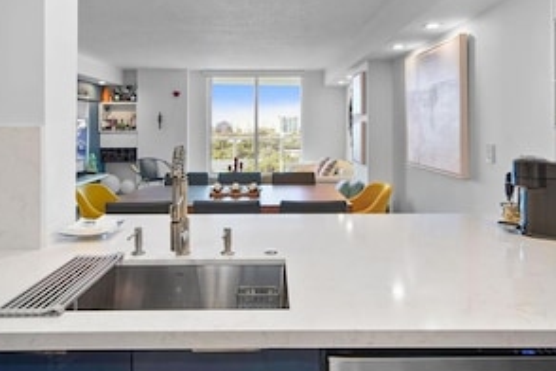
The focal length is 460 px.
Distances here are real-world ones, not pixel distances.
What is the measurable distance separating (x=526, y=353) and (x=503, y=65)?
2609 mm

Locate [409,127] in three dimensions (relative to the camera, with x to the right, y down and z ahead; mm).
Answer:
(1477, -681, 5104)

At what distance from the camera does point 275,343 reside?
1060 mm

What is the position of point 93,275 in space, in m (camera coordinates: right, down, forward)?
(-0.57, 0.26, 1.44)

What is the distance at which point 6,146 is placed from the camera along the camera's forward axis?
1703 mm

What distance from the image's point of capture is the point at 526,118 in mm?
2916

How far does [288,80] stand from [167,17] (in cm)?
436

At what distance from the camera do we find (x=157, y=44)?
19.0ft

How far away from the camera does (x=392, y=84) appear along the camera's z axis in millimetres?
5661

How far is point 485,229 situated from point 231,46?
15.2 ft

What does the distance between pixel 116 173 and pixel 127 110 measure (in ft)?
3.90

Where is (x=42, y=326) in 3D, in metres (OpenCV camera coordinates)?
(-0.54, 0.31, 1.08)

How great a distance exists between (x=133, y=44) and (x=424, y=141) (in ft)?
12.5

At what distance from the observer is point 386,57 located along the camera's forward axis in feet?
17.9

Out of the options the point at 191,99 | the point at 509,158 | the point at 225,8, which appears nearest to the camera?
the point at 509,158

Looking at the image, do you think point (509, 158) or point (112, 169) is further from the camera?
point (112, 169)

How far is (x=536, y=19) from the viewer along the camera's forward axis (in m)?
2.71

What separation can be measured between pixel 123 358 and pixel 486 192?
3140 millimetres

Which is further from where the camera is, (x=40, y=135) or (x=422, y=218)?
(x=422, y=218)

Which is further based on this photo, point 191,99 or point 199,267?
point 191,99

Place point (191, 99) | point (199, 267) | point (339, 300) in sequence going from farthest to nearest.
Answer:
point (191, 99), point (199, 267), point (339, 300)

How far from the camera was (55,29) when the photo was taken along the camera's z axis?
1806 millimetres

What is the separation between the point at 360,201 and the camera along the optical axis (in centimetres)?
416
